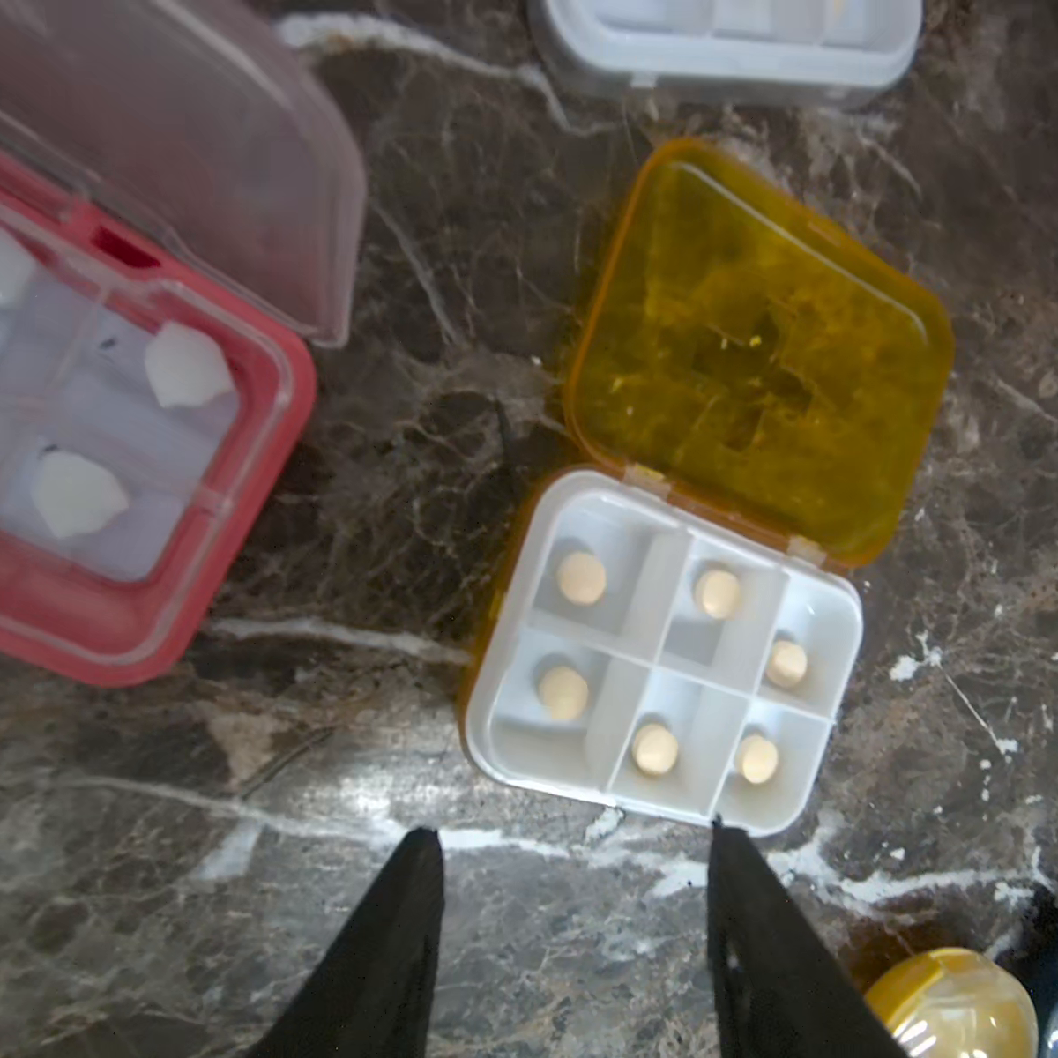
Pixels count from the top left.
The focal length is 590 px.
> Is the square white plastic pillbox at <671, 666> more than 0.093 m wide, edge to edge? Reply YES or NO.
NO
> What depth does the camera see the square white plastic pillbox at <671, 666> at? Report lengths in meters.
0.136 m
